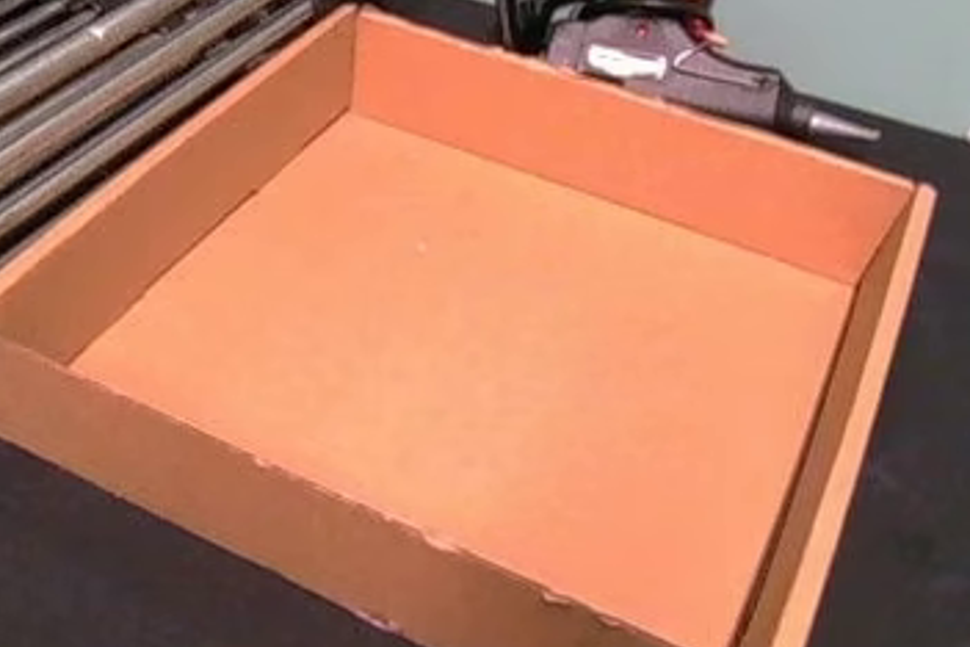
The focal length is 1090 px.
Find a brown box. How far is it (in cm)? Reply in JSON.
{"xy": [498, 344], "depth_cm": 31.8}
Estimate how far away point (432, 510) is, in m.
0.274
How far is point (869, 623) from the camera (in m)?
0.259
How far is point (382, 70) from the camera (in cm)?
38.5
